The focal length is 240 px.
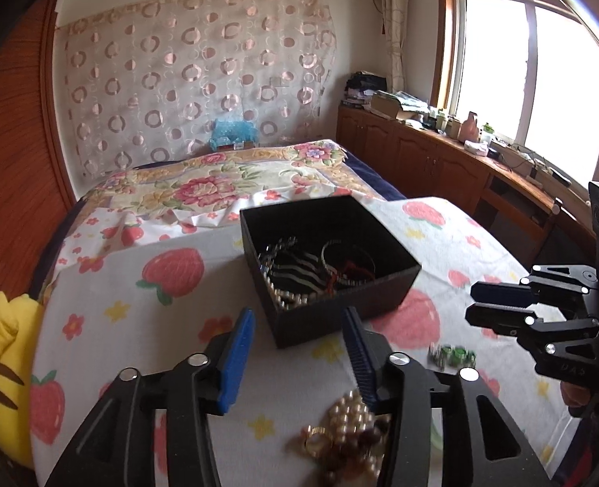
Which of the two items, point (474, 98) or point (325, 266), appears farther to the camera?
point (474, 98)

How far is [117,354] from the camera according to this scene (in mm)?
156

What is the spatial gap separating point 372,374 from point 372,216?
19.2 cm

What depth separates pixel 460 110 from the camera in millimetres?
1440

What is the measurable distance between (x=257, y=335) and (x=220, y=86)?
1.987 m

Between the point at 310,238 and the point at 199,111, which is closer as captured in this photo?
the point at 310,238

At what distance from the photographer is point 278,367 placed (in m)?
0.171

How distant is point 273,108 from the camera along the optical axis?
1.818 metres

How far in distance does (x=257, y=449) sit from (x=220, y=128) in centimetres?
206.2

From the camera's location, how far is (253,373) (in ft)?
0.541

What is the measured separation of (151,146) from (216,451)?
2.074m

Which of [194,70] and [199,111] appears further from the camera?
[199,111]

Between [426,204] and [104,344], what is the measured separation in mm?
506

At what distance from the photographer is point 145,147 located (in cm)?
156.3

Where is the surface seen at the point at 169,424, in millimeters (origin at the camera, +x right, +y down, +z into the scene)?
(-33, 46, 42)

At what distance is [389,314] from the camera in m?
0.214

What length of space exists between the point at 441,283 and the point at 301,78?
205.5 cm

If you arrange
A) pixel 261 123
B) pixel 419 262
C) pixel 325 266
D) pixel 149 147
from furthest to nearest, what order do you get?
pixel 261 123 > pixel 149 147 > pixel 325 266 > pixel 419 262

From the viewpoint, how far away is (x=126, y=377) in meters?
0.058

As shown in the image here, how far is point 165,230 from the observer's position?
628 mm

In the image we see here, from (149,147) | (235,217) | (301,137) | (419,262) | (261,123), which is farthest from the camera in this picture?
(301,137)

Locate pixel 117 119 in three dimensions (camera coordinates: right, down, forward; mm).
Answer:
(-1406, -982, 1309)

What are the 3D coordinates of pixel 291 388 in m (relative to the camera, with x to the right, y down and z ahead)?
(-0.006, 0.108, 0.158)
